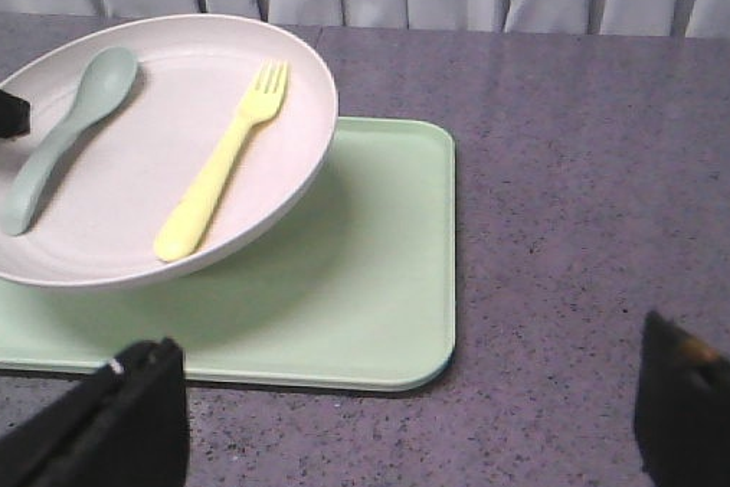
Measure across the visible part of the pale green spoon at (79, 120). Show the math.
Actual size ≈ 14.2 cm
Endpoints: (7, 232), (127, 49)
Size in the image = sqrt((127 - 7)^2 + (232 - 49)^2) = 219 px
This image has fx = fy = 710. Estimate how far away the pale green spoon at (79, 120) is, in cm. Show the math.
Depth = focal length * actual size / size in the image = 710 * 14.2 / 219 = 46.0 cm
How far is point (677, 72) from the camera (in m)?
0.672
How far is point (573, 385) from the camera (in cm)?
37.1
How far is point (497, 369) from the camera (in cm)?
37.8
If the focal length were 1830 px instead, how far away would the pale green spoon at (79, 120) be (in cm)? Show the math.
Depth = focal length * actual size / size in the image = 1830 * 14.2 / 219 = 118.7 cm
